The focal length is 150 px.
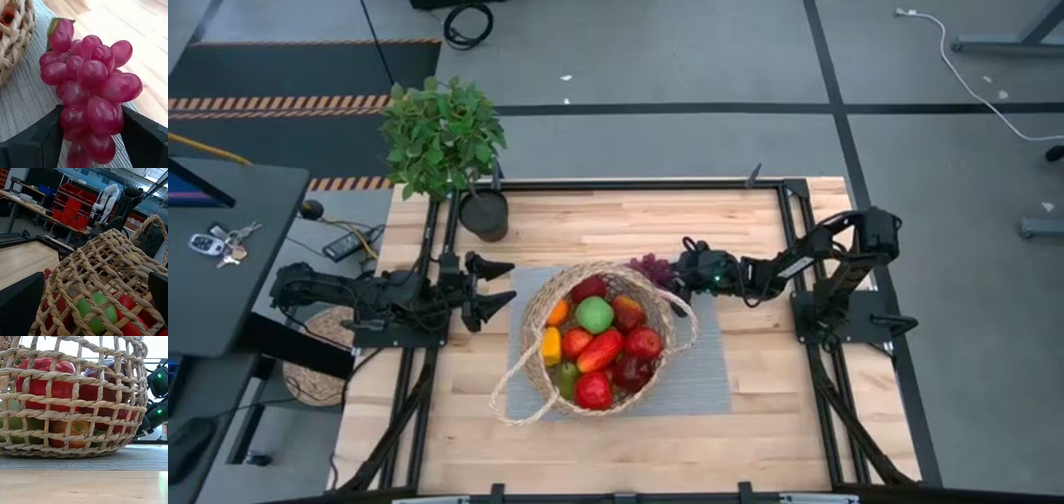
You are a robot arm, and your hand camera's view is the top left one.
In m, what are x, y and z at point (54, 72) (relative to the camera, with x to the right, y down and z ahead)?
(-0.022, -0.009, 0.109)

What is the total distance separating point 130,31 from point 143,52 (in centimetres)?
4.6

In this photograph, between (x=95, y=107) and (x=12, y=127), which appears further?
(x=12, y=127)

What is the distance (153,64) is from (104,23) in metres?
0.10

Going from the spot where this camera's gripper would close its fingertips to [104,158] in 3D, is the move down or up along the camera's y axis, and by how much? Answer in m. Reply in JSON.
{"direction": "down", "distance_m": 0.023}

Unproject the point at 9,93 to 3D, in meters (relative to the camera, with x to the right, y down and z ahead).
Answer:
(-0.075, 0.010, 0.149)

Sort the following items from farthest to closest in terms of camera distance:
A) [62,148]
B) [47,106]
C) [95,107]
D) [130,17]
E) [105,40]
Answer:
[130,17] → [105,40] → [47,106] → [62,148] → [95,107]

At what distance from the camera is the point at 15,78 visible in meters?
0.16

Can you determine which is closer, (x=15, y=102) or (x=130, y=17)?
(x=15, y=102)

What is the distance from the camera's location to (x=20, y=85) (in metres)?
0.16

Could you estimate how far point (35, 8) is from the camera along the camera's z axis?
0.26m

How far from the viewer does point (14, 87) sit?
0.15 meters

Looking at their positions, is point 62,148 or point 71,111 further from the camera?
point 62,148

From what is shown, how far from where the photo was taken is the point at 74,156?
9.6 centimetres

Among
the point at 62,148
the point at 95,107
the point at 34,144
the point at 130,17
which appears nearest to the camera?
the point at 34,144

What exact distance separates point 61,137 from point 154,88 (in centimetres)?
10.5

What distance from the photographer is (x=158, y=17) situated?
238mm

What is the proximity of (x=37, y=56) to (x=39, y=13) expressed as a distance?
0.11m

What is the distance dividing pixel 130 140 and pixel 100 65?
46mm

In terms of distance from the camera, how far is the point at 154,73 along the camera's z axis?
0.535 feet

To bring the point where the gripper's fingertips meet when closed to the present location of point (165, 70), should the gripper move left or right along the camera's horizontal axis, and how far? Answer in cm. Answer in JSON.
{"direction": "right", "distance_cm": 8.2}

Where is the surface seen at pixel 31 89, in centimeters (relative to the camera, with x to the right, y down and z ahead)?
(-5.4, 0.6, 15.3)

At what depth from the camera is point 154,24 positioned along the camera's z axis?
223 mm

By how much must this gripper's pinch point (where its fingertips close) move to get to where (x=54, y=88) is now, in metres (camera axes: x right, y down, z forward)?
(-0.037, -0.014, 0.042)

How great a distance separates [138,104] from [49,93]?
8.5cm

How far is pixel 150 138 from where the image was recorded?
2.60 inches

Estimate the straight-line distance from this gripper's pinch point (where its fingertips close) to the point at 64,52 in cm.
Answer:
5.1
